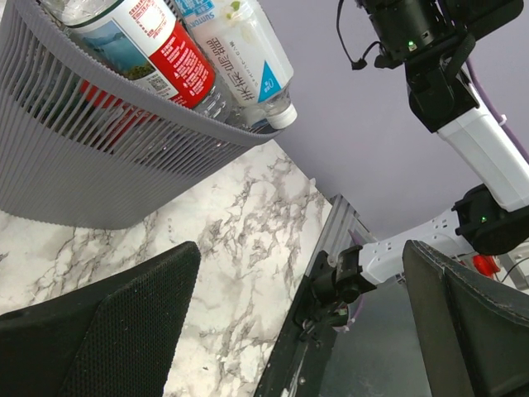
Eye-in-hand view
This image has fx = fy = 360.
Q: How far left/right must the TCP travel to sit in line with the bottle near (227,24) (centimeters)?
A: left 6.2 cm
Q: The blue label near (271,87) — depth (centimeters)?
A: about 32.1 cm
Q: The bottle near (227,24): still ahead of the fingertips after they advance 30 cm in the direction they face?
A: no
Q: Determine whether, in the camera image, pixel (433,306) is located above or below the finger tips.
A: below
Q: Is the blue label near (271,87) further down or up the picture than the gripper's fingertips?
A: up
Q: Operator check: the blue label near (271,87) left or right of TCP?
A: left
